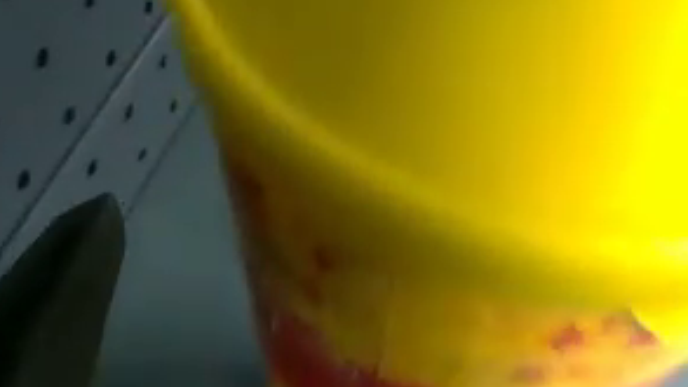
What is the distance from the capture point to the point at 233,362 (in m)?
0.262

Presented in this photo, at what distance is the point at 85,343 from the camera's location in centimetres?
10.8

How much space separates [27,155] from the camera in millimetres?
232

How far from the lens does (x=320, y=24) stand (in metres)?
0.061

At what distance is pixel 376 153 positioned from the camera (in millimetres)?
58

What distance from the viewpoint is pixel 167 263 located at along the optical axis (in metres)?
0.284

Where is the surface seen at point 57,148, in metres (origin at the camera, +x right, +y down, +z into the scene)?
(-0.088, -0.013, 0.245)

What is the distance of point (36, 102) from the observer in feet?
0.753

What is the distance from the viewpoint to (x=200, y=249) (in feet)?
0.944

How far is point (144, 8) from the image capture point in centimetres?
27.4

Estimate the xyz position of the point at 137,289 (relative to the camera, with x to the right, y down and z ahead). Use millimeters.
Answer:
(-73, 35, 278)

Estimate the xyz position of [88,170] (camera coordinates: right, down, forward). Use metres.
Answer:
(-0.087, -0.007, 0.270)
